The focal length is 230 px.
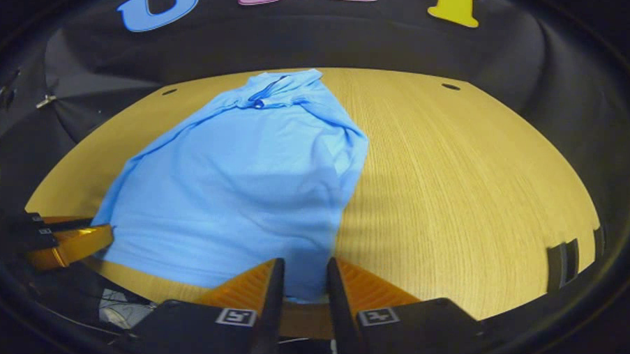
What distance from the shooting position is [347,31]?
530mm

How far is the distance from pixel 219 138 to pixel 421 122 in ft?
1.088

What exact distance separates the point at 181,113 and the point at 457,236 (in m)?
0.557

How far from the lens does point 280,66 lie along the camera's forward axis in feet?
2.166

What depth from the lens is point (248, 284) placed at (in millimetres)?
100

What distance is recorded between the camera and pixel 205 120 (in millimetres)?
354

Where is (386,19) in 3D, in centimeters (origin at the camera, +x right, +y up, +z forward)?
(21.9, 52.1, 47.1)

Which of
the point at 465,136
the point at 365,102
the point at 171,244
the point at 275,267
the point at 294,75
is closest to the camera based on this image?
the point at 275,267

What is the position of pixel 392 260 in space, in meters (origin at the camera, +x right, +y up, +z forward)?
(0.064, -0.077, 0.162)

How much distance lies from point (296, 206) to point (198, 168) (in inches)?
5.54

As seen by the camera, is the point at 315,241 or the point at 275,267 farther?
the point at 315,241

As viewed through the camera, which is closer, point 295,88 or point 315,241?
point 315,241

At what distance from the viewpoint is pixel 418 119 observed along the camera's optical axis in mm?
352

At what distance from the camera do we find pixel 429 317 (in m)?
0.060

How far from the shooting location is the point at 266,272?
0.117 m

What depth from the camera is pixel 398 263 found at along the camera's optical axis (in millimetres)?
160

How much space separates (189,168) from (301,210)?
0.520 feet

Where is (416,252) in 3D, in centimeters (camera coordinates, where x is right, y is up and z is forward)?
(8.7, -7.3, 16.6)

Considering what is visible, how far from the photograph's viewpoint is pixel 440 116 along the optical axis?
0.366 metres

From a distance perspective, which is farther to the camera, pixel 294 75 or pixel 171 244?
pixel 294 75

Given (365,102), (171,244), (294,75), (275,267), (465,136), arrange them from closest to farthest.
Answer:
(275,267), (171,244), (465,136), (365,102), (294,75)

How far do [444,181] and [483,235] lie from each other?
0.087 m

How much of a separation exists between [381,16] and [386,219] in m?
0.644
